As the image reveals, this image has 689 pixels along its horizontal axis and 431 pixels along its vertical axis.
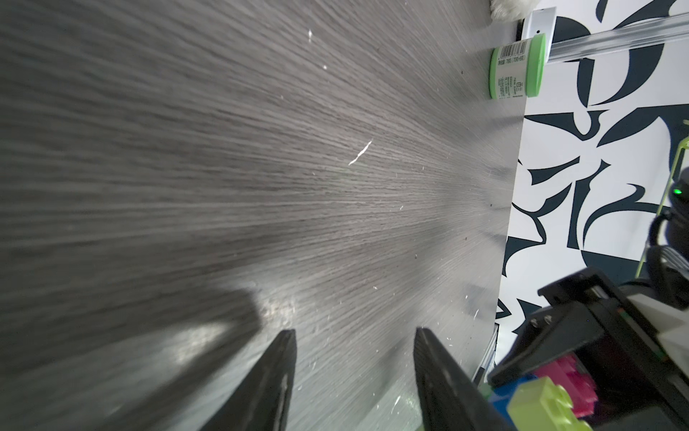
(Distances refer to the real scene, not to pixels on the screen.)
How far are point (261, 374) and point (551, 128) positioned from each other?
0.85m

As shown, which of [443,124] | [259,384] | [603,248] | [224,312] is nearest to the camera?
[259,384]

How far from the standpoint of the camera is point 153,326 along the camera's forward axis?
7.1 cm

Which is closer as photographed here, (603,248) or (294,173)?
(294,173)

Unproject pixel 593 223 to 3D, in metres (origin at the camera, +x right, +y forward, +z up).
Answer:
(0.605, 0.598, -0.039)

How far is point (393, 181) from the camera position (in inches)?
6.44

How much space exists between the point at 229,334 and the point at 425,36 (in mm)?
206

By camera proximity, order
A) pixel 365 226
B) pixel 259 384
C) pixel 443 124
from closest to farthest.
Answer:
1. pixel 259 384
2. pixel 365 226
3. pixel 443 124

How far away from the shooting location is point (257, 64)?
8.5 cm

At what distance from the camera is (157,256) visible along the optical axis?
70 millimetres

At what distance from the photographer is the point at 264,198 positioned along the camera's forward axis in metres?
0.09

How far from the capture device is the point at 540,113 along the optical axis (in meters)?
0.67

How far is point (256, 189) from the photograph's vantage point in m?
0.09

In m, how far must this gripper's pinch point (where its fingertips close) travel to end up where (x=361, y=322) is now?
0.07

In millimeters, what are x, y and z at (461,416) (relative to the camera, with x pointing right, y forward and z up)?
(26, 57, -47)

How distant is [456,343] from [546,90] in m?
0.69

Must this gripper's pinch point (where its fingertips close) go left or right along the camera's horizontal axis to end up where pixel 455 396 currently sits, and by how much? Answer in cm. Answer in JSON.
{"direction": "right", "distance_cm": 2.7}

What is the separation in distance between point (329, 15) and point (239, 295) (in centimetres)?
11.6

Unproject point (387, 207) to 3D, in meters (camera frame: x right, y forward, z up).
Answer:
(0.025, 0.163, 0.000)

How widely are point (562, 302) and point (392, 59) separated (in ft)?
0.74

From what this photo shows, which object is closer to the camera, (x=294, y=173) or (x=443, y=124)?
(x=294, y=173)

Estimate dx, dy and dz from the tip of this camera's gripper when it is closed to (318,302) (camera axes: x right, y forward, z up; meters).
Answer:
(-0.016, 0.029, 0.004)

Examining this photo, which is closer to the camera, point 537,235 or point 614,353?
point 614,353

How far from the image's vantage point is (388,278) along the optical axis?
17.7 cm

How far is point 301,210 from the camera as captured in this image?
0.11 meters

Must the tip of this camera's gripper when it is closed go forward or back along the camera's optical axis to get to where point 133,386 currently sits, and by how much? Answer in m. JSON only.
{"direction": "back", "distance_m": 0.026}

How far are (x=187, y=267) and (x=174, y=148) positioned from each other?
0.113 feet
